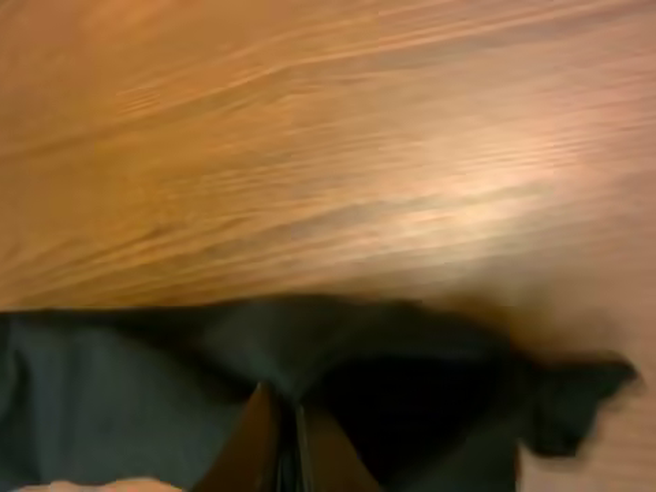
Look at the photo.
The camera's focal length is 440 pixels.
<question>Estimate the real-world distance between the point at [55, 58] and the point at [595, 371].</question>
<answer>48.5 centimetres</answer>
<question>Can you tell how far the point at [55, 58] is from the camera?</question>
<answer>38.9 centimetres</answer>
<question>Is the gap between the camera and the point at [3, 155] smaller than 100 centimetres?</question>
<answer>Yes</answer>
